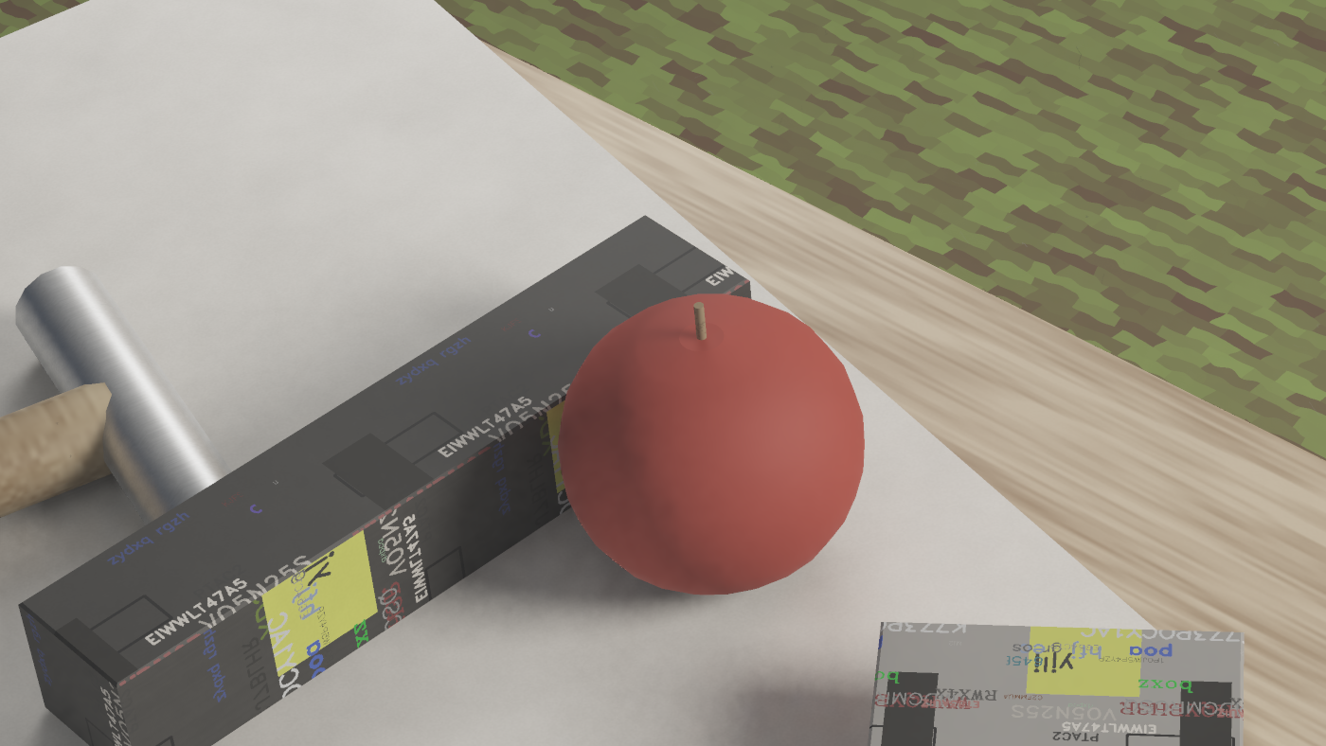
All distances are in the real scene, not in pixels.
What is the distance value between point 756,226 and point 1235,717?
256 mm

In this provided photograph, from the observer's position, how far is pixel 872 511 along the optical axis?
0.986m

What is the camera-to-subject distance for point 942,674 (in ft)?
2.958

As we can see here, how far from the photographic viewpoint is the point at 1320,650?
93.5 centimetres

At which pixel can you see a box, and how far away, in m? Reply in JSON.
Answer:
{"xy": [345, 516], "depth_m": 0.944}

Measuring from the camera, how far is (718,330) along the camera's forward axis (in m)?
0.935

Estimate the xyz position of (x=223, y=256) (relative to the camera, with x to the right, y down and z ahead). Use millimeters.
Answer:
(-127, -34, 1089)

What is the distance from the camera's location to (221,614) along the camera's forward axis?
0.921 meters

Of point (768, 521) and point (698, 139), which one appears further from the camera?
point (698, 139)

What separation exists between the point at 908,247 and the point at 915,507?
3.617 feet

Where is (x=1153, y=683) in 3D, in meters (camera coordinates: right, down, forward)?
(0.116, 0.074, 0.894)

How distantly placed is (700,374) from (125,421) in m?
0.169

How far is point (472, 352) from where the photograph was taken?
98.9 cm

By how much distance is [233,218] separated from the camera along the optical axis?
1.102 meters

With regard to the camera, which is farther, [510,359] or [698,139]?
[698,139]

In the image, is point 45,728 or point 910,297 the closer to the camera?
point 45,728

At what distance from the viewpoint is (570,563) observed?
0.980 meters

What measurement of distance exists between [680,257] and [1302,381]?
1015 millimetres
